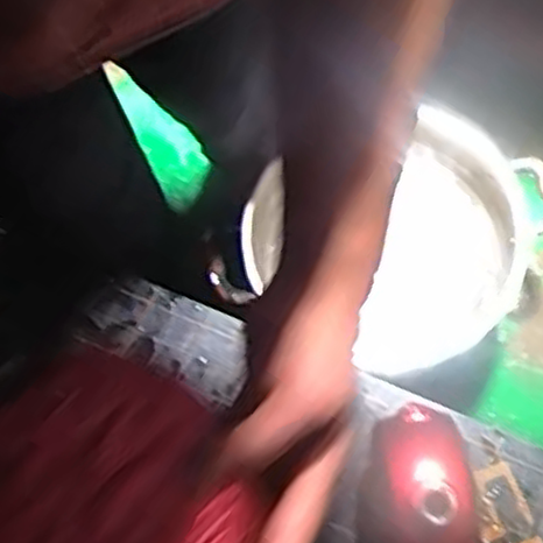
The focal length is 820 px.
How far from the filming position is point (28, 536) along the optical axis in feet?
1.039

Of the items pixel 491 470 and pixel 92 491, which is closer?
pixel 92 491

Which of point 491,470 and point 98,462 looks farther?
point 491,470

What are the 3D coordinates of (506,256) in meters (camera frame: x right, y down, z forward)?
(0.276, -0.017, 0.945)

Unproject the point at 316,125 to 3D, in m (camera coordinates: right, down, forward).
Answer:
(0.020, -0.066, 0.370)

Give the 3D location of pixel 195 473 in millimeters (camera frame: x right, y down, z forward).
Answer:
(-32, 87, 355)

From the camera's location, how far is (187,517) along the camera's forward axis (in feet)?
1.120

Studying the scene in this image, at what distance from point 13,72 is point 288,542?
1.415ft

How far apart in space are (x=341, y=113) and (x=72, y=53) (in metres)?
0.320

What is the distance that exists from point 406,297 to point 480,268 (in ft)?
0.338

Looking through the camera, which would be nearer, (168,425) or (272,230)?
(168,425)

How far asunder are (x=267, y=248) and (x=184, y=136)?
13.58 inches

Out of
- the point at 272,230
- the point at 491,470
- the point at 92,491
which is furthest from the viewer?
the point at 272,230

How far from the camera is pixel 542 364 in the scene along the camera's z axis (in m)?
1.086

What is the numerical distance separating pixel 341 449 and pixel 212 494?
6.9 cm

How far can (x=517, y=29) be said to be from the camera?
3.934 feet

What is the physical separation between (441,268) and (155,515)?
634 millimetres

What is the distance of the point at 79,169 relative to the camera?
719 mm

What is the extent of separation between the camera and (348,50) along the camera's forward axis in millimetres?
358

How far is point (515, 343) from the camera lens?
3.611 feet

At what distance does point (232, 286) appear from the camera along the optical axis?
0.963m

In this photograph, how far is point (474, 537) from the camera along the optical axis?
1.689 ft

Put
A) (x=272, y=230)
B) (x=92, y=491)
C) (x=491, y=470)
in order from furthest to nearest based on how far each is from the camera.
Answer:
(x=272, y=230), (x=491, y=470), (x=92, y=491)
